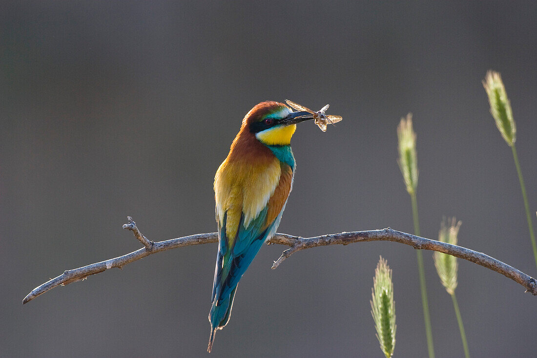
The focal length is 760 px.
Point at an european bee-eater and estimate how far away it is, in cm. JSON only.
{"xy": [250, 198], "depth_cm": 72.3}
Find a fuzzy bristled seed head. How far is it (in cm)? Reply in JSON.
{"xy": [384, 308], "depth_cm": 58.9}
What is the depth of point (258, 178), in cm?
73.9
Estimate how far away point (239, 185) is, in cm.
73.0
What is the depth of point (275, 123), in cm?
78.3
